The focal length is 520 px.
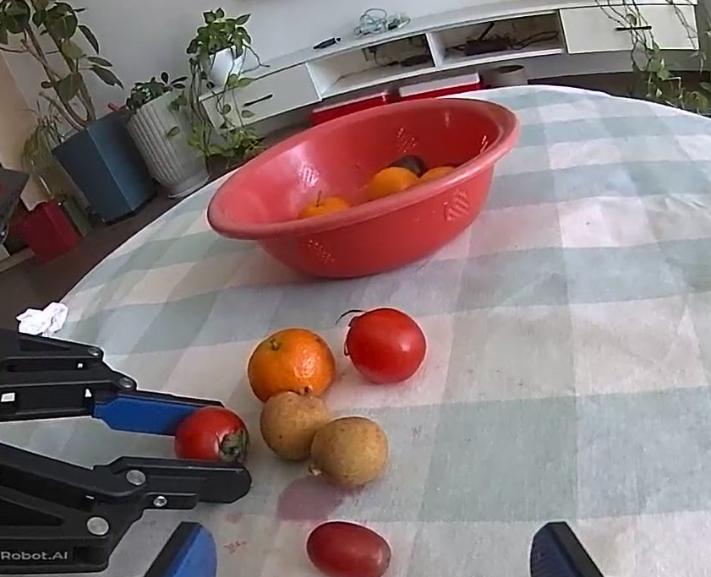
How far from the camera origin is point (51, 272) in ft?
7.94

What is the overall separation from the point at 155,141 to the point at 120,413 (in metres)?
2.31

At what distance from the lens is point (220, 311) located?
32.2cm

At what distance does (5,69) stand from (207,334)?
3.28m

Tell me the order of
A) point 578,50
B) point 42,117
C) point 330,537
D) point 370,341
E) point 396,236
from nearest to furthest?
point 330,537 < point 370,341 < point 396,236 < point 578,50 < point 42,117

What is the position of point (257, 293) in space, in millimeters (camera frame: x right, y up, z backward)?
(-61, -2, -323)

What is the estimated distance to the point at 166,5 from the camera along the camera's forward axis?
2.13 m

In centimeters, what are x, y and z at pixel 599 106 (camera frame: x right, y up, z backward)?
(22.3, 18.1, -42.8)

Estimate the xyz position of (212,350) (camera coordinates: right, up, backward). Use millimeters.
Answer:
(-82, -34, -288)

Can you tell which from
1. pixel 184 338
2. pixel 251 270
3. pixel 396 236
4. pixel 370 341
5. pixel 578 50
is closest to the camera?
pixel 370 341

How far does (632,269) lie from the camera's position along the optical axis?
22.5 cm

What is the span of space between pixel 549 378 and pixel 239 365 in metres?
0.16

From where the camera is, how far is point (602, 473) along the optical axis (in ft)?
0.48

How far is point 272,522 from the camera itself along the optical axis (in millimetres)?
175

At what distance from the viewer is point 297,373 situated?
209mm

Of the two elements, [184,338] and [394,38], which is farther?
[394,38]

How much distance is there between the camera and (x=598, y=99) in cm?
44.7

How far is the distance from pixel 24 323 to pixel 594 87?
2.13 m

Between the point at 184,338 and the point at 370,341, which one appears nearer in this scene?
the point at 370,341

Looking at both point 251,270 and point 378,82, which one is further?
point 378,82

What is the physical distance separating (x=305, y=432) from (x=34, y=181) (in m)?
3.17

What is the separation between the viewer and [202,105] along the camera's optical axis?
2147mm

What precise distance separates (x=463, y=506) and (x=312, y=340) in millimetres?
97
